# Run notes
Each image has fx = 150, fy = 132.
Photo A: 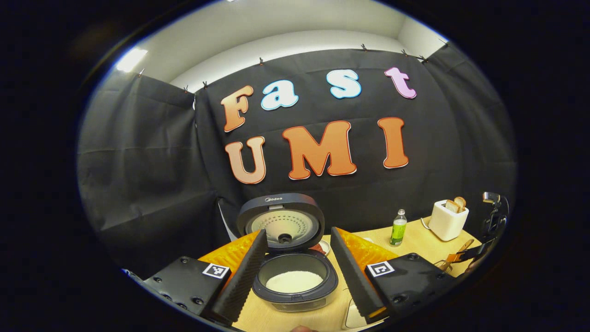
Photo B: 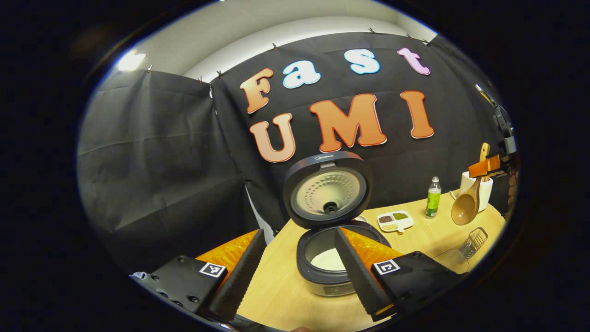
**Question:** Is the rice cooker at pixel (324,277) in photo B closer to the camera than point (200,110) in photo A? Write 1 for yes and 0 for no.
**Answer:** 1

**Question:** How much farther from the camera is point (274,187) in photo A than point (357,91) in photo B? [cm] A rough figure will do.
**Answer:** 22 cm

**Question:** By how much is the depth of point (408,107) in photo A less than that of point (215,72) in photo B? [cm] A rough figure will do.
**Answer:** 38 cm

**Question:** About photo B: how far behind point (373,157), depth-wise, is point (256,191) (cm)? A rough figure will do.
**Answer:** approx. 46 cm

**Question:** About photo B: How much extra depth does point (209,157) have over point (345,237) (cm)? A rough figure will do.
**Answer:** approx. 75 cm

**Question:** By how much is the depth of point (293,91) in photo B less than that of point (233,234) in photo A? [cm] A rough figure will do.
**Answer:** 33 cm

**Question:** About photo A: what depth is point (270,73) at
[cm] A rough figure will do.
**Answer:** approx. 81 cm

